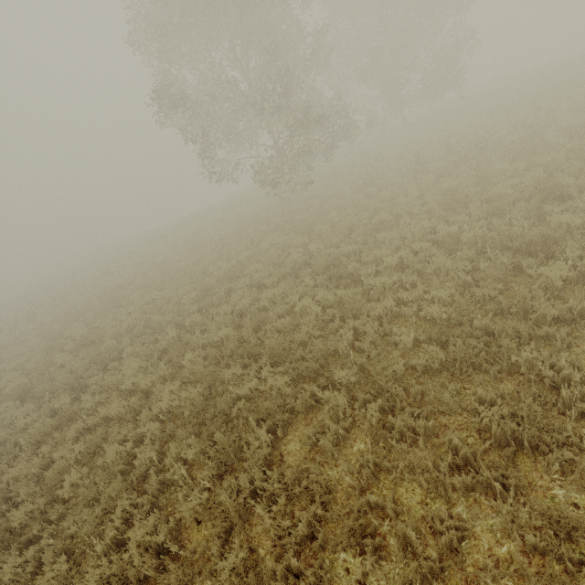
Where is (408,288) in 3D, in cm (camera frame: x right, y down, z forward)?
(268, -10, 678)

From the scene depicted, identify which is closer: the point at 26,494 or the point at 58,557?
the point at 58,557

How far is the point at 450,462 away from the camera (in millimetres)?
3656

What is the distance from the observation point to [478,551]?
302 centimetres

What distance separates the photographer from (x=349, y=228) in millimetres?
11445

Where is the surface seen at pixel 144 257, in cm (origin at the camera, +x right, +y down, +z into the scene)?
(-1143, -273, 2266)

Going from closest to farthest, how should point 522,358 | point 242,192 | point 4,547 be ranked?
point 522,358
point 4,547
point 242,192

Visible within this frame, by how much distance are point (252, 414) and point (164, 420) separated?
8.36 ft

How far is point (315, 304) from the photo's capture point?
7.84 m

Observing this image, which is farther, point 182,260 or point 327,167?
point 327,167

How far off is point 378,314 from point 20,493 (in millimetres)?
8175

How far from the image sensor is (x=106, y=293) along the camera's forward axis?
56.4 ft

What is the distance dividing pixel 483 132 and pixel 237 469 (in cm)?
1729

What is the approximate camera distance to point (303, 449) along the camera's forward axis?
4723 millimetres

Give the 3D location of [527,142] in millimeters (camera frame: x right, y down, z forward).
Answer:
(9015, -5759, 11203)

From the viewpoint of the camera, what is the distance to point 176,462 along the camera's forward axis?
525 centimetres

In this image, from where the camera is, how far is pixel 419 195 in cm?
1164

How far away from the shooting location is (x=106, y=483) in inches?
207

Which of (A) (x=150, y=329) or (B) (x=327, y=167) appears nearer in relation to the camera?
(A) (x=150, y=329)

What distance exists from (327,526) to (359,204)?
1155 centimetres

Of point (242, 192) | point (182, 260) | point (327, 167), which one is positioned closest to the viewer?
point (182, 260)
